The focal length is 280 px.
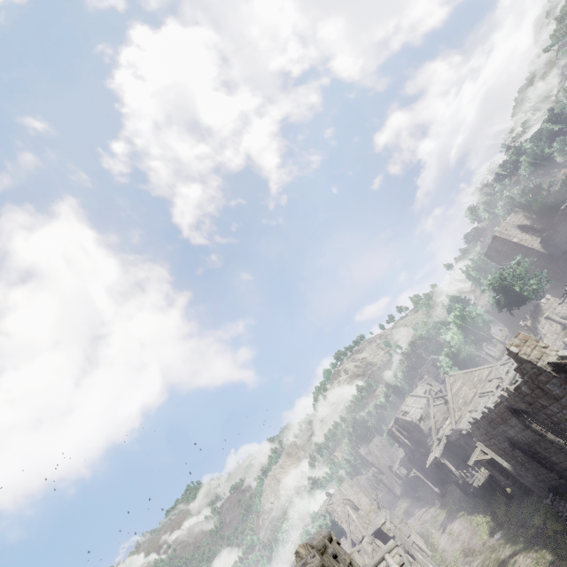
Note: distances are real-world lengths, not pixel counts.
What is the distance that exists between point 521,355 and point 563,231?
97.3 feet

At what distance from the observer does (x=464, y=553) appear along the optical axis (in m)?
23.0

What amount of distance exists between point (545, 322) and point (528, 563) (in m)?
20.6

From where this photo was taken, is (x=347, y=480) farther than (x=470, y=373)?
Yes

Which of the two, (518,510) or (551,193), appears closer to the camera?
(518,510)

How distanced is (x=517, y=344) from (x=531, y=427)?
21.9 ft

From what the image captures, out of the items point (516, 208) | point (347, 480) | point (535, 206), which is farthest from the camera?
point (347, 480)

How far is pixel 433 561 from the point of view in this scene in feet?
96.6

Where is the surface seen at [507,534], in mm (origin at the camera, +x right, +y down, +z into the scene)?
(15054, 16902, 19078)

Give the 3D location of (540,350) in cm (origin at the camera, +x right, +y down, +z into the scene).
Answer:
(1143, 297, 1259)

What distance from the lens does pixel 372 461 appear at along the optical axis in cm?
7588

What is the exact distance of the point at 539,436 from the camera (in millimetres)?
15578

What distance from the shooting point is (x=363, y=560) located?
19984 mm

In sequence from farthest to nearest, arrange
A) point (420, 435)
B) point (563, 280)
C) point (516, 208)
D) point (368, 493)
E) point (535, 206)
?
1. point (368, 493)
2. point (420, 435)
3. point (516, 208)
4. point (535, 206)
5. point (563, 280)

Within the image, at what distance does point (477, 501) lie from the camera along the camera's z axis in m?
28.7

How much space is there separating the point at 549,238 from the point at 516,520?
1171 inches

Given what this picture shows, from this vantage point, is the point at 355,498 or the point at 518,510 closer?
the point at 518,510

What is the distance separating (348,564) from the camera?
27.7 feet

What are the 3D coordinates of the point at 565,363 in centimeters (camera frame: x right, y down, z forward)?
(1147, 326, 1152)

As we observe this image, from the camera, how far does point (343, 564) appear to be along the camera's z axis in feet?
26.6

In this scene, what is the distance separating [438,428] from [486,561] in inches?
841

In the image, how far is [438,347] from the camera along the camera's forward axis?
73562 mm

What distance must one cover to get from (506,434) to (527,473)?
4.11m
